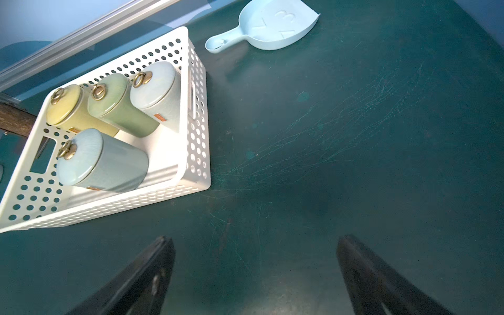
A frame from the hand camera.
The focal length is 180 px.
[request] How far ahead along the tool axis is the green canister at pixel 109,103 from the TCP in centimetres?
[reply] Approximately 21.9cm.
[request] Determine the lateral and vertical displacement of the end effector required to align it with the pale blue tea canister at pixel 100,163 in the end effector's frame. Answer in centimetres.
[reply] Go 22.3cm to the left and 4.1cm down.
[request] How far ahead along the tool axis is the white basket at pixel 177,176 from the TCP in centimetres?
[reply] Approximately 10.5cm.
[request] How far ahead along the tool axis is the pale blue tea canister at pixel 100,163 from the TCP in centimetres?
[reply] Approximately 15.5cm.
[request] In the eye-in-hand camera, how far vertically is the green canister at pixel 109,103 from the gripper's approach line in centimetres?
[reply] Jog 2.4cm up.
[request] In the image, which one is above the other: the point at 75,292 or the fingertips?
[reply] The fingertips appear above the point at 75,292 in the image.
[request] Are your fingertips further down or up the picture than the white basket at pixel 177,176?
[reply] The fingertips are further down in the picture.
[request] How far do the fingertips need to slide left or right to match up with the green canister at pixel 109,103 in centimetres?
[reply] Estimate: 23.5cm to the left.
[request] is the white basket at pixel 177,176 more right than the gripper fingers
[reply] No.
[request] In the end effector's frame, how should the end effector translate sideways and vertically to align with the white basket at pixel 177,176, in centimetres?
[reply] It's 9.0cm to the left and 2.7cm down.
